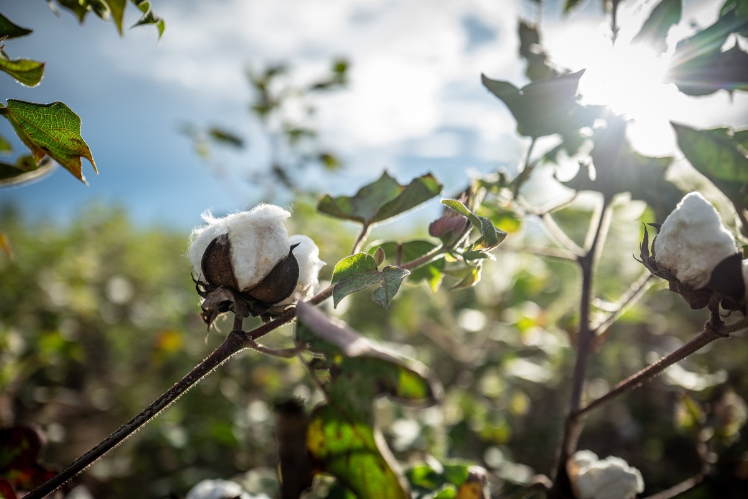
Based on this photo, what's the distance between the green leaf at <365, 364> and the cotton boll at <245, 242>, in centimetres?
Approximately 7.7 cm.
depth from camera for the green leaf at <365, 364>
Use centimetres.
Approximately 22.6 cm.
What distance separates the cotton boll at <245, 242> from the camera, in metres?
Approximately 0.240 m.
